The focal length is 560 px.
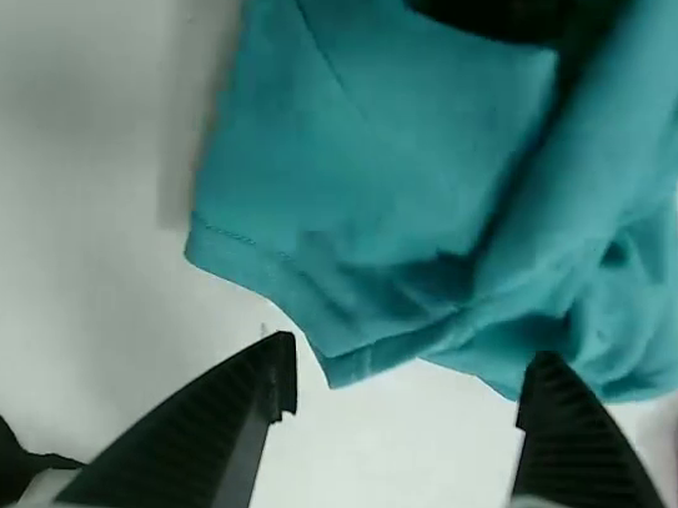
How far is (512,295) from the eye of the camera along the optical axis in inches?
7.43

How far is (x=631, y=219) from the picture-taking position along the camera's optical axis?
0.187 m

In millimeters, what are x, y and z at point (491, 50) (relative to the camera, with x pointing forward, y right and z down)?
(163, 43, -58)

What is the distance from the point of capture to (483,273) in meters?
0.185

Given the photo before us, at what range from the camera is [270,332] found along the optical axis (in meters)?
0.220

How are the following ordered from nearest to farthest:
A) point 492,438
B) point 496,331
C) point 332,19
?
1. point 332,19
2. point 496,331
3. point 492,438

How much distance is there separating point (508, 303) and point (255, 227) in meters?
0.090

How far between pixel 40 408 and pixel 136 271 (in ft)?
0.258

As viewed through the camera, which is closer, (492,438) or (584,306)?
(584,306)

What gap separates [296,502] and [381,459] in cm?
4.5

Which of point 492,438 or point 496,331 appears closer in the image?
point 496,331

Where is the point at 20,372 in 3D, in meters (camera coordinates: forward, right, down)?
(0.225, -0.129, 0.048)

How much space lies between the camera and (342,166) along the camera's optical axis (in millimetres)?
185

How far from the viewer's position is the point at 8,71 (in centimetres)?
18.2

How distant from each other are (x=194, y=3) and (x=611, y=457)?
0.165 metres

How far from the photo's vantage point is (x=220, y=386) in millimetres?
110

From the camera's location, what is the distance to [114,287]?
21.2 centimetres

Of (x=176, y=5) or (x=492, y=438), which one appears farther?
(x=492, y=438)

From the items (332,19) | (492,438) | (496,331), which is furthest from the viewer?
(492,438)

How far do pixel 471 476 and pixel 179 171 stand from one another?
7.04 inches

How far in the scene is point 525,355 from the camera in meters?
0.200

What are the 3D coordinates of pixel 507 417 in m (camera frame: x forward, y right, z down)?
(0.236, 0.071, 0.069)

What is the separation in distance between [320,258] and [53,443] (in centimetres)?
14.7
